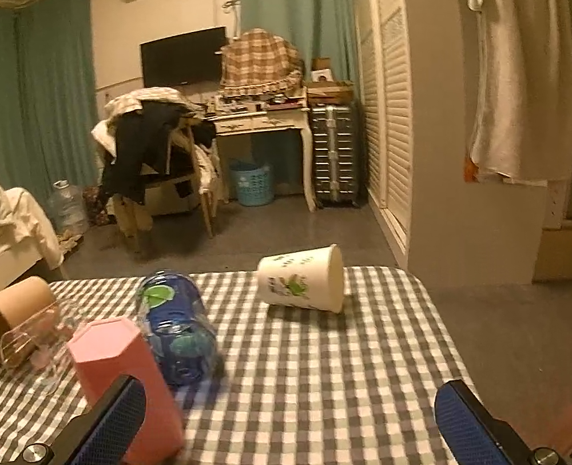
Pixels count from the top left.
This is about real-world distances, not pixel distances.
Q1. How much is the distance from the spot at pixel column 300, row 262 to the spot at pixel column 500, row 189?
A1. Measured point to point, the spot at pixel column 300, row 262 and the spot at pixel column 500, row 189 are 1153 mm apart.

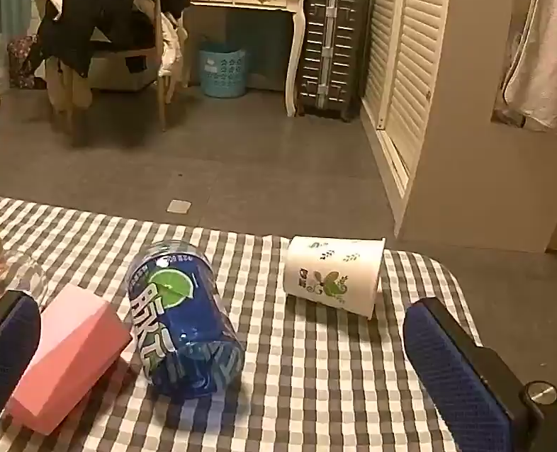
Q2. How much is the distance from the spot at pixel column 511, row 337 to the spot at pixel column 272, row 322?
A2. Measured point to point, the spot at pixel column 511, row 337 and the spot at pixel column 272, row 322 are 1010 mm apart.

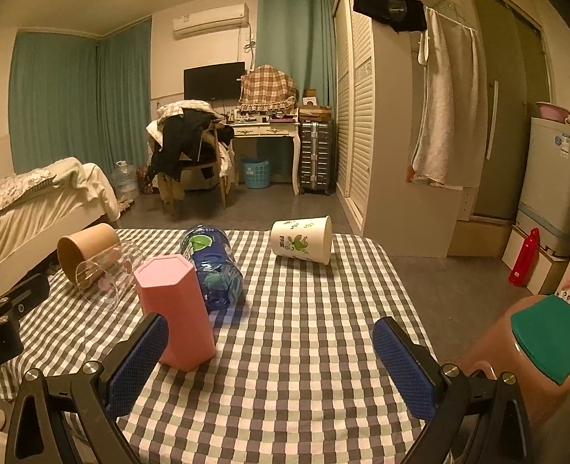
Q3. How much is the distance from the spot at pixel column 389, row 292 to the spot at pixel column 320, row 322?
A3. Measured point to point, the spot at pixel column 389, row 292 and the spot at pixel column 320, row 322 are 111 mm apart.

